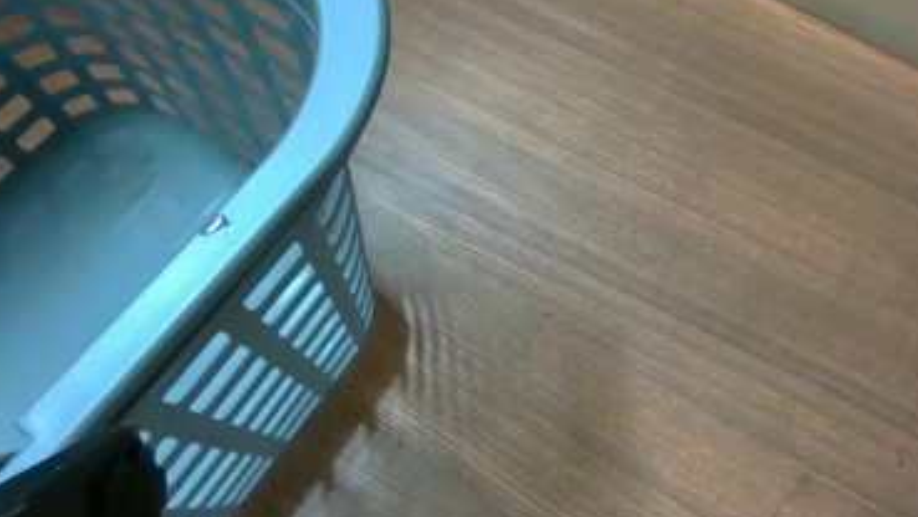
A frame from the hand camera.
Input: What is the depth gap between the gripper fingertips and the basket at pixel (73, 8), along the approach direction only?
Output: 13.3 inches.
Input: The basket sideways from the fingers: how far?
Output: Left by 9.8 inches.
